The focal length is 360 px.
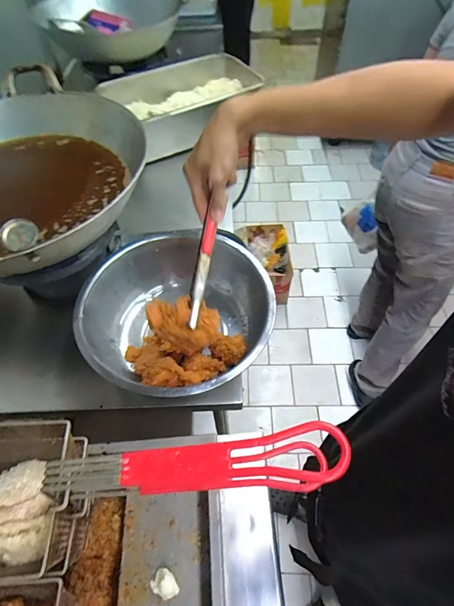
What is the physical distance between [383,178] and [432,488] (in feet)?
3.66

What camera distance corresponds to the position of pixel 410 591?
321 mm

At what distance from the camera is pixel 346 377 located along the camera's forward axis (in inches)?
64.61

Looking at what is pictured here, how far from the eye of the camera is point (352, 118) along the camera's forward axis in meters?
0.43

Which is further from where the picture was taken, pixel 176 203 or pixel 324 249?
pixel 324 249

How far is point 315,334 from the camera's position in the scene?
5.976 ft

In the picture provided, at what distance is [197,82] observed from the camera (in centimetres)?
147.0

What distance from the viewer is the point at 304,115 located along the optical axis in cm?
43.9

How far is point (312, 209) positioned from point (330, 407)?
55.22 inches

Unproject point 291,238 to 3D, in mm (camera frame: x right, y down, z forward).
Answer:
(397, -391, 2247)

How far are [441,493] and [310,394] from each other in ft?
4.66

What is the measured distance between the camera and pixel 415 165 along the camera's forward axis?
105.2 centimetres

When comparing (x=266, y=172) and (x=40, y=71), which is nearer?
(x=40, y=71)

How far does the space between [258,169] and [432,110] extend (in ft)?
8.05

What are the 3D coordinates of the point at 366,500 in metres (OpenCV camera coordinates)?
(0.145, 0.206, 0.360)

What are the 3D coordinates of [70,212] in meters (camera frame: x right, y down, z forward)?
(-0.315, -0.180, 0.740)

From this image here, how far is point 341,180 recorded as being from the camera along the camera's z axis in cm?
265.1

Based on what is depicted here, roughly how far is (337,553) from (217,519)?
198 mm

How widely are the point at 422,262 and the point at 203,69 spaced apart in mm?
1071

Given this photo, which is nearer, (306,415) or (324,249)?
(306,415)

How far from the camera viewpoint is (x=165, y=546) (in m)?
0.60

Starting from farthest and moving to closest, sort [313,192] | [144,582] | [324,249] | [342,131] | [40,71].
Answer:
1. [313,192]
2. [324,249]
3. [40,71]
4. [144,582]
5. [342,131]

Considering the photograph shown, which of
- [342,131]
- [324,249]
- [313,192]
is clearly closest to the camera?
[342,131]
